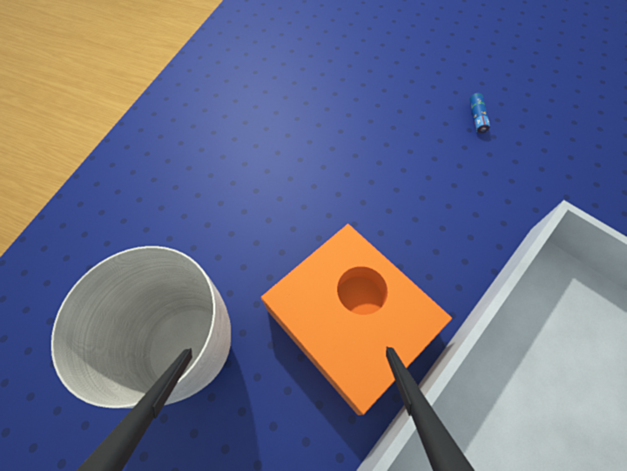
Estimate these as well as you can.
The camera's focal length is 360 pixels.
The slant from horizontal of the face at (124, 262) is 89°.
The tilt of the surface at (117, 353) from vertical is 11°.
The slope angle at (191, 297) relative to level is 73°.
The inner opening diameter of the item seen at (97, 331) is 4 inches.
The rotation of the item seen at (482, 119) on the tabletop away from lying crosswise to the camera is 87°.
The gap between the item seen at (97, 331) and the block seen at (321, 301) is 1 inch.
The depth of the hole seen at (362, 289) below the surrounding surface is 1 inch.
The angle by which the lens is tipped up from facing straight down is 27°.
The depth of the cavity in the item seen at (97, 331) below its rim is 4 inches.
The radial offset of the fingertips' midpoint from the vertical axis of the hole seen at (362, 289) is 3 inches.
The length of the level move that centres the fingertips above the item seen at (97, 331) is 4 inches.
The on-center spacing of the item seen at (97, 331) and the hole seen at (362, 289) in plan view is 6 inches.
